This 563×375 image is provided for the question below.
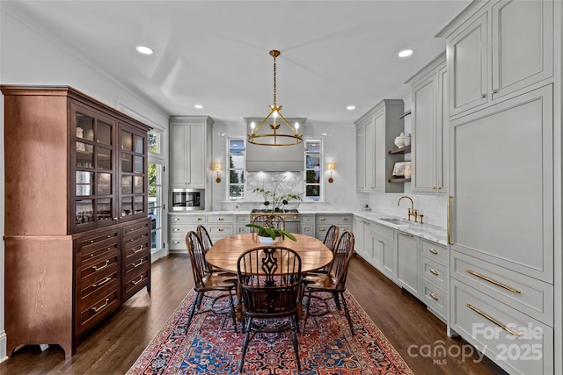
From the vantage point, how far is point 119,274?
2816mm

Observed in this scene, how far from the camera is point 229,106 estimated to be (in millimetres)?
4816

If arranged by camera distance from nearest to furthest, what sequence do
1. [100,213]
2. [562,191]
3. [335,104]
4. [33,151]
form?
[562,191]
[33,151]
[100,213]
[335,104]

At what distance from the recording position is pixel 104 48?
278 cm

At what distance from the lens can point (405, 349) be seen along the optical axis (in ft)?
7.44

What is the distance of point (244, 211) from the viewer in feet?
19.0

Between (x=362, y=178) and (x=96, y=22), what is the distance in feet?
15.8

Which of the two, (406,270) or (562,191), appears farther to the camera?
(406,270)

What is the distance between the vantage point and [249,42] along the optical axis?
266 centimetres

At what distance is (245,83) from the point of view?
3.74m

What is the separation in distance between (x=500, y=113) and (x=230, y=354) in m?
2.75

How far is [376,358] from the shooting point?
215 cm

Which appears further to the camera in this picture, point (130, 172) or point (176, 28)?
point (130, 172)

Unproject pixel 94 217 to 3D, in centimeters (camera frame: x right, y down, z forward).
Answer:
(-174, 28, 248)

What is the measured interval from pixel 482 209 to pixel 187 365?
2.57 meters

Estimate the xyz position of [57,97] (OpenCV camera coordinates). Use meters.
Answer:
(-1.78, -0.72, 2.12)

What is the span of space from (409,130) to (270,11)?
3137mm

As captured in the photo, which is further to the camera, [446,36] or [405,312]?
[405,312]

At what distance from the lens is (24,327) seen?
2.13 m

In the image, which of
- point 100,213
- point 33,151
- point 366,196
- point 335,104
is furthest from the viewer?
point 366,196

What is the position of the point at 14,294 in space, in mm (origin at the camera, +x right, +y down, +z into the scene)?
(-2121, 852, 2119)

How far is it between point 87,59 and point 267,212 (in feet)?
12.5

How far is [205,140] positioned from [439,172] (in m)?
4.25
